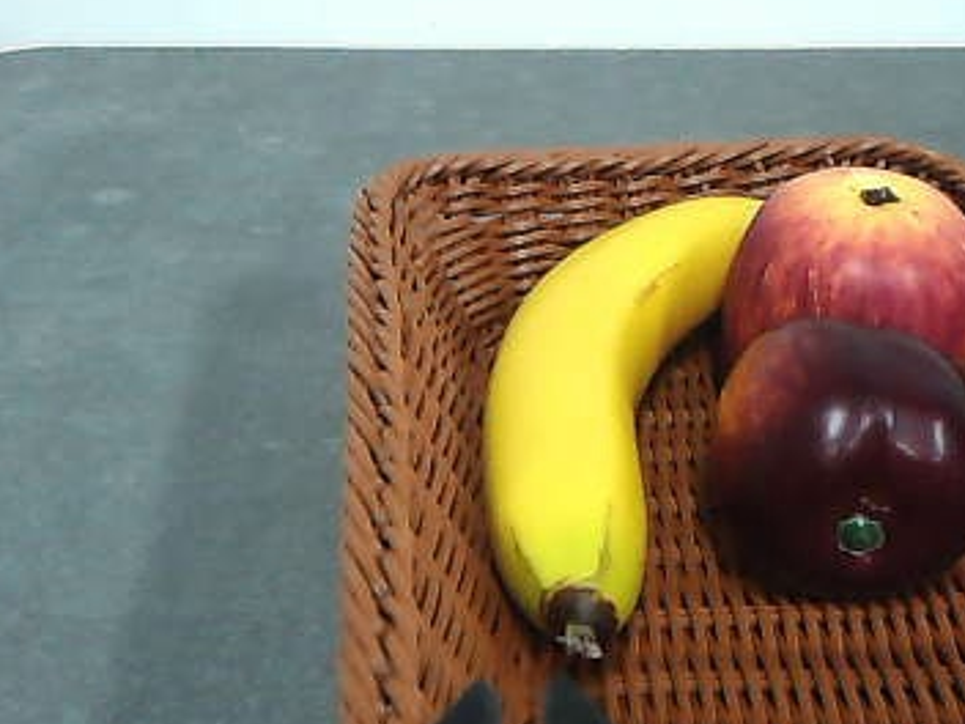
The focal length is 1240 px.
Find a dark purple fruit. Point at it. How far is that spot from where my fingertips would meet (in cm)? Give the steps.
Where the fingertips would meet: pixel (532, 717), depth ≈ 12.3 cm
Dark purple fruit: pixel (851, 456), depth ≈ 27.4 cm
Ahead = object depth - fingertip depth = 27.4 - 12.3 = 15.1 cm
Right of the fingertips ≈ 7.1 cm
Down from the fingertips ≈ -2.1 cm
Distance = √(ahead² + right² + down²) = √(15.1² + 7.1² + (-2.1)²) = 16.8 cm
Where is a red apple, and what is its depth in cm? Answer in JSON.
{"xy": [859, 245], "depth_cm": 32.1}
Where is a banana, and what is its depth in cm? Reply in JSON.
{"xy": [590, 335], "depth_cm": 32.2}
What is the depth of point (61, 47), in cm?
70.7
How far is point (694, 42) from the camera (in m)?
0.717
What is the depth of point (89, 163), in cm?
56.2
